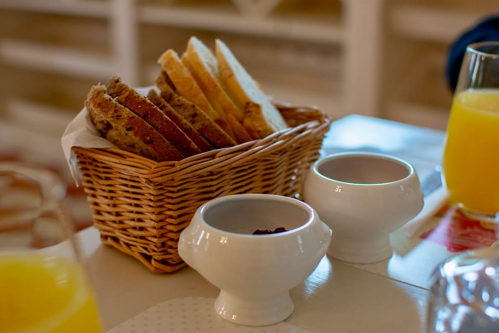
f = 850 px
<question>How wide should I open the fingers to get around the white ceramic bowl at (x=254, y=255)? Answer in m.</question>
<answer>0.105</answer>
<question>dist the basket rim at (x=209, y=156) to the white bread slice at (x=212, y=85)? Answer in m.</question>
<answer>0.120</answer>
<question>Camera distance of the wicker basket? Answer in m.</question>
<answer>0.671</answer>
